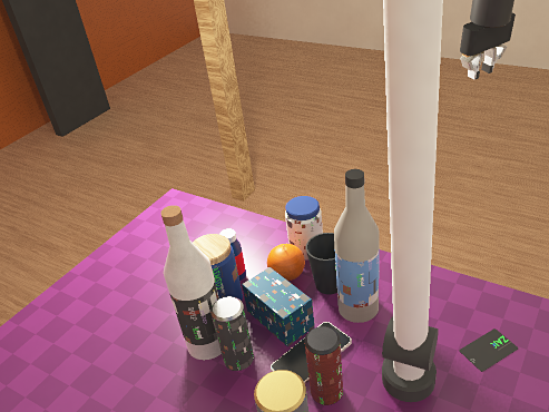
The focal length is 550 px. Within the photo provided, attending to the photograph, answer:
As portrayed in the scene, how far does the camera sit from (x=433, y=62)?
1.584ft

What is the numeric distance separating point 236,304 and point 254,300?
0.11 m

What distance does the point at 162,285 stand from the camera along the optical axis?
44.76 inches

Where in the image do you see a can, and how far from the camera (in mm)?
(283, 411), 745 mm

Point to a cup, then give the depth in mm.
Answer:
(323, 267), 1007 mm

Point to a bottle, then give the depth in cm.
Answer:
[190, 287], 86.5 cm

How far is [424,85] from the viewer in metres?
0.49

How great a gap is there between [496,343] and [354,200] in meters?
0.36

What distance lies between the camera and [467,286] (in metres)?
1.03

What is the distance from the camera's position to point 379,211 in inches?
96.96

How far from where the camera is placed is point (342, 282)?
0.95 metres

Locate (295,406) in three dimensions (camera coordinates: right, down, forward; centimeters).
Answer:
(2.9, 27.7, 74.9)

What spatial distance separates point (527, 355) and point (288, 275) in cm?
44.7

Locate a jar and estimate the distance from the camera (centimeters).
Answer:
(303, 221), 108.5 centimeters

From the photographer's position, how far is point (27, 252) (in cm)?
251.1

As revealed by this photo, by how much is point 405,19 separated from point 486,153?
249.7 cm

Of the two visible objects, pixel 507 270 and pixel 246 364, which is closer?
pixel 246 364

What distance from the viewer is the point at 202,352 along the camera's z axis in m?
0.96

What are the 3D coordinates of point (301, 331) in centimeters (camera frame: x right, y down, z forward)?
(4.8, 22.5, 97.6)
